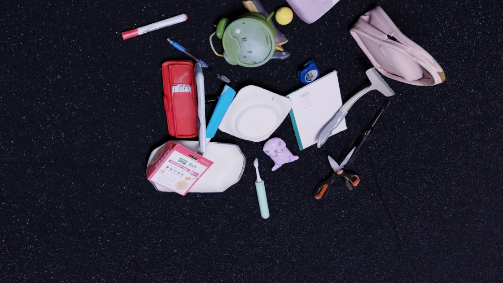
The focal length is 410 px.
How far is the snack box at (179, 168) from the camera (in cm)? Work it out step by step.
Opposite edges: (152, 159), (195, 182)
True size across the view ≈ 12.0 cm
Size in pixels = sqrt((195 - 152)^2 + (182 - 159)^2) = 49 px
Distance = focal length * true size / size in pixels = 410 * 12.0 / 49 = 100.4 cm
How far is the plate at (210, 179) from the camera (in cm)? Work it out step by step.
Opposite edges: (147, 163), (245, 166)
True size across the view ≈ 25.9 cm
Size in pixels = sqrt((245 - 147)^2 + (166 - 163)^2) = 98 px
Distance = focal length * true size / size in pixels = 410 * 25.9 / 98 = 108.4 cm
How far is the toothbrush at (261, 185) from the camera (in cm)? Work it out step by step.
Opposite edges: (255, 158), (265, 219)
True size across the view ≈ 17.9 cm
Size in pixels = sqrt((265 - 255)^2 + (219 - 158)^2) = 62 px
Distance = focal length * true size / size in pixels = 410 * 17.9 / 62 = 118.4 cm
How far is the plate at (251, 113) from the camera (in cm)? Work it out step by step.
Opposite edges: (268, 90), (243, 139)
True size across the view ≈ 14.0 cm
Size in pixels = sqrt((268 - 243)^2 + (139 - 90)^2) = 55 px
Distance = focal length * true size / size in pixels = 410 * 14.0 / 55 = 104.4 cm
